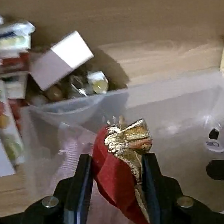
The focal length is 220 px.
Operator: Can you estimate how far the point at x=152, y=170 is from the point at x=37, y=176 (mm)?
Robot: I get 95 mm.
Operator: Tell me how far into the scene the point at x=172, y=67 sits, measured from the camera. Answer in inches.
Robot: Roughly 15.1 in.
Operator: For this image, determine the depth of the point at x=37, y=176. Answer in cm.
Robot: About 15.4 cm.
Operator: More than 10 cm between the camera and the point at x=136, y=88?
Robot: yes
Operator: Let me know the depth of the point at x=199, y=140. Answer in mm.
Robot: Roughly 271 mm from the viewpoint.
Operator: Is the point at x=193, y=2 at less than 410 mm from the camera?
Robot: yes
